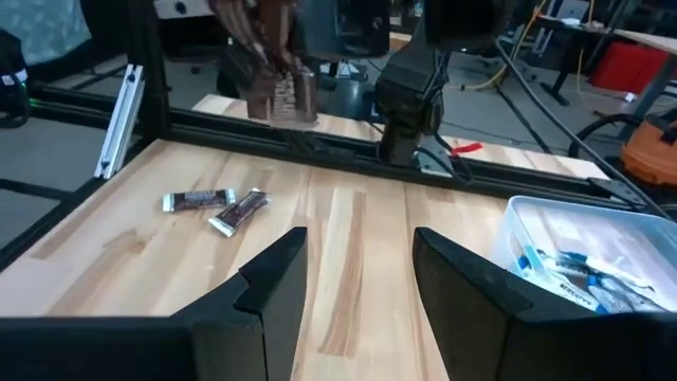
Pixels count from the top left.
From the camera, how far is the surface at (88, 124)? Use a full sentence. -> Looking through the camera, the surface at (88, 124) is about 505 mm away.
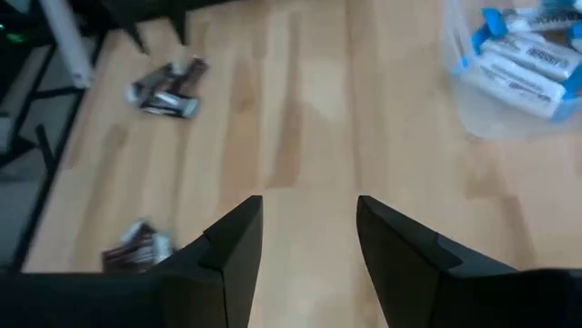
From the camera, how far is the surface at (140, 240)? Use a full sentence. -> Looking through the camera, the surface at (140, 240) is about 287 mm away.
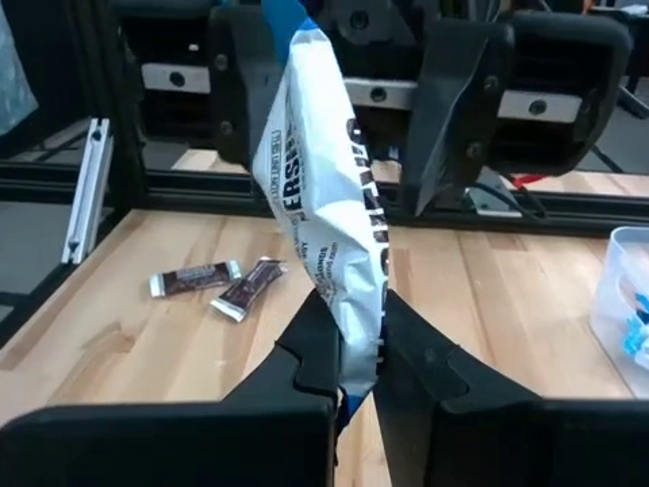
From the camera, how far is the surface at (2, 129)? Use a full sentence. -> Looking through the camera, the surface at (2, 129) is about 2442 mm away.
